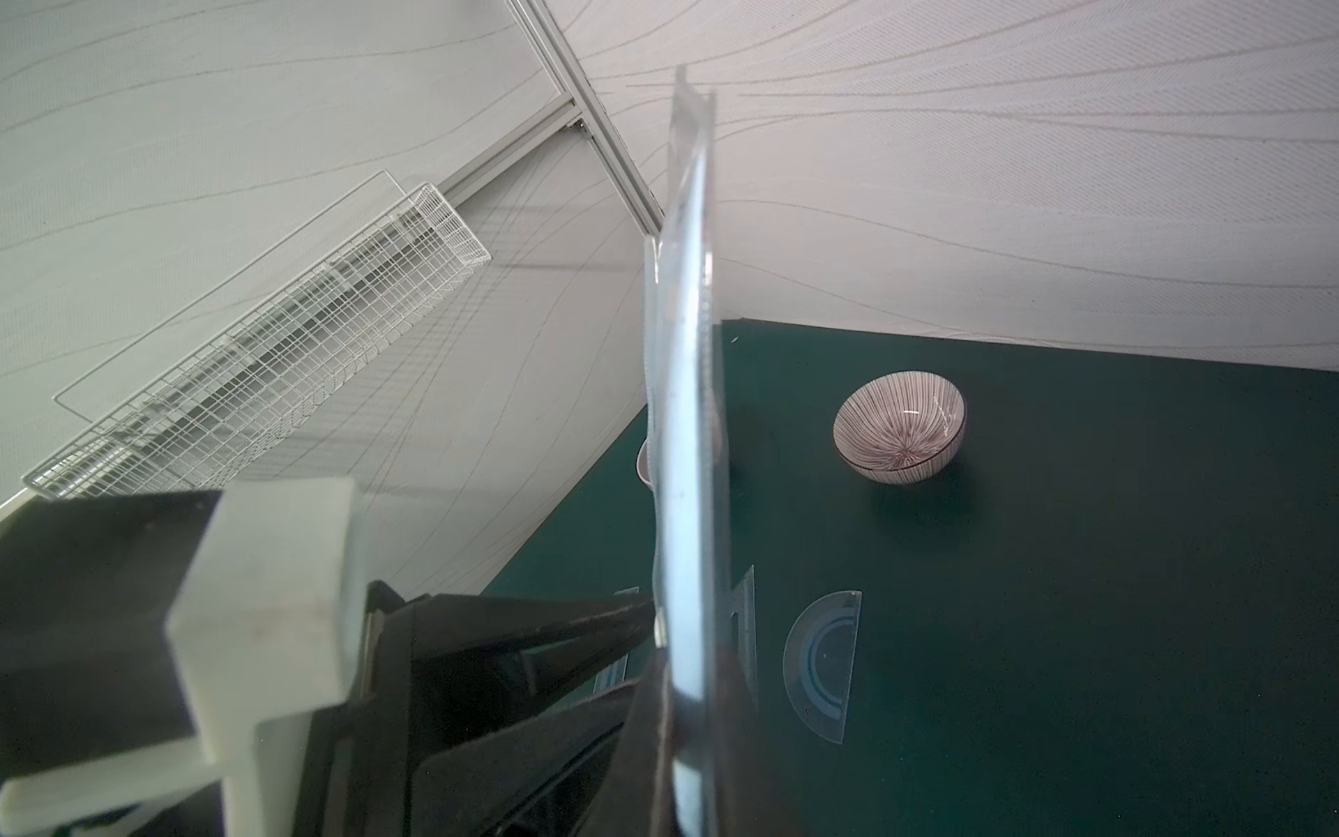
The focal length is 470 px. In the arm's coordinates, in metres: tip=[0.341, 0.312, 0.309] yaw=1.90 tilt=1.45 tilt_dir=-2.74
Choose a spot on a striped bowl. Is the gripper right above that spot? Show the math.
Striped bowl: pixel (899, 423)
Spot straight below the gripper: below the picture
Offset right in the picture ~ 0.094 m
Offset up in the picture ~ 0.326 m
Picture right, in the arm's axes = (cos(yaw), sin(yaw)) = (cos(1.90), sin(1.90)) = (-0.323, 0.946)
Picture up, in the arm's axes = (-sin(yaw), cos(yaw)) = (-0.946, -0.323)
Move = offset right * picture right + offset up * picture up = 0.094 * (-0.323, 0.946) + 0.326 * (-0.946, -0.323) = (-0.339, -0.016) m
Goal = tip + move = (0.341, 0.312) + (-0.339, -0.016) = (0.002, 0.296) m
Distance to move = sqrt((-0.339)**2 + (-0.016)**2) = 0.339 m
Lined up (within 0.02 m)? 0.339 >= 0.02, so no
